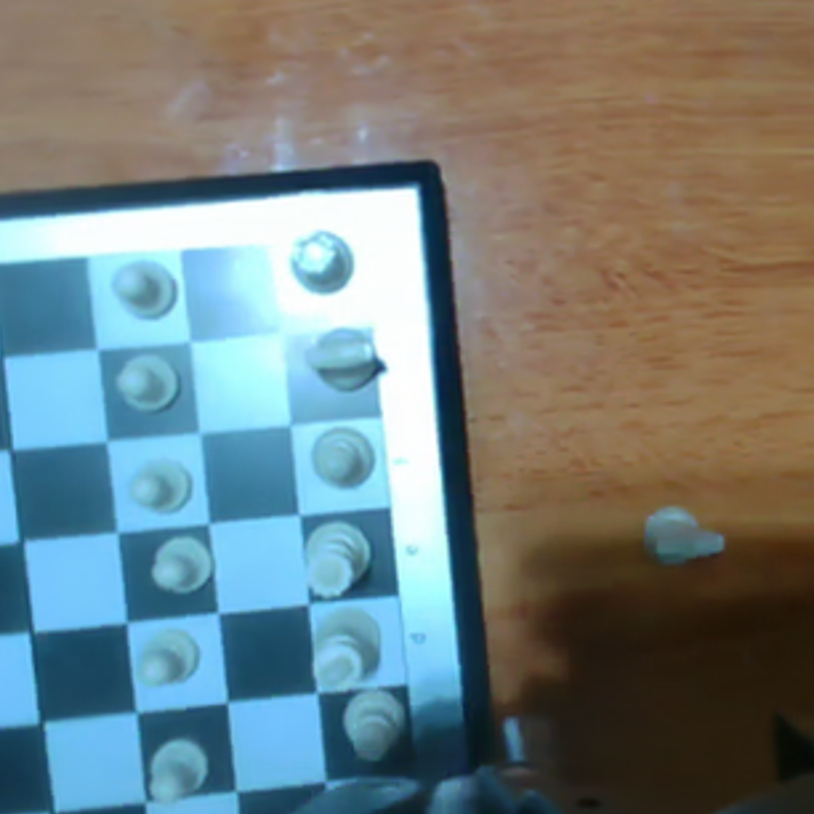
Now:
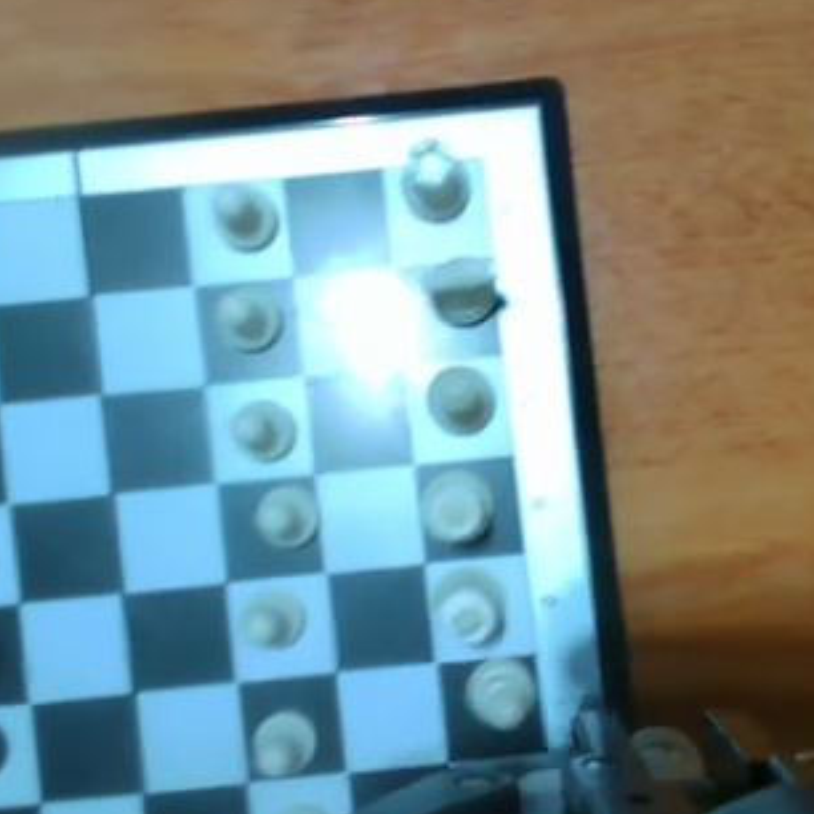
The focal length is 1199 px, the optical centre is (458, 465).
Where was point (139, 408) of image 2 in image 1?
[47, 462]
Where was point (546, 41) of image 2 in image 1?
[427, 118]
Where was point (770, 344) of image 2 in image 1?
[623, 401]
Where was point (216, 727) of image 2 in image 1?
[118, 752]
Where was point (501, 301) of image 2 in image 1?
[381, 367]
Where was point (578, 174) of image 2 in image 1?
[452, 245]
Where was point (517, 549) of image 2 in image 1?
[392, 591]
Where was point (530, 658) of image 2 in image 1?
[402, 688]
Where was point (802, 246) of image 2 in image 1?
[652, 313]
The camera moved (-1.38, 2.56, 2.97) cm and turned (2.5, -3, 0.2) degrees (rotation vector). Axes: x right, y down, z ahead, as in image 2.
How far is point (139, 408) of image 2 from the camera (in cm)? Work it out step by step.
Match in image 1: (47, 462)
Lens distortion: small
Without the rotation = (47, 462) rotated by (-2.5, 3, -0.2) degrees = (116, 515)
Disparity in y = 515 - 408 = 107 px
Pixels from centre = 515 - 465 = 50 px
Depth = (focal length * move down - pixels from centre * move ahead) / disparity = (1199 * 2.56 - 50 * 2.97) / 107 = (3069.44 - 148.5) / 107 = 2920.94 / 107 = 27.3 cm
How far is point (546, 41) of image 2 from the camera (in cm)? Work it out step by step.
Match in image 1: (427, 118)
Lens distortion: small
Without the rotation = (427, 118) rotated by (-2.5, 3, -0.2) degrees = (489, 174)
Disparity in y = 174 - 41 = 133 px
Pixels from centre = 174 - 465 = -291 px
Depth = (focal length * move down - pixels from centre * move ahead) / disparity = (1199 * 2.56 - (-291) * 2.97) / 133 = (3069.44 - (-864.27)) / 133 = 3933.71 / 133 = 29.6 cm
